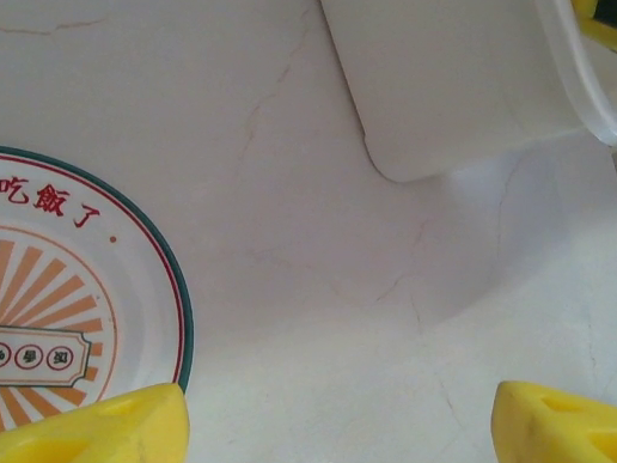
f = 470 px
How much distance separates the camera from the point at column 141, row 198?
26.9 cm.
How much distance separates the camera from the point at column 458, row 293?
39.8 cm.
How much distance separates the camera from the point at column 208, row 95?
30.4 cm.
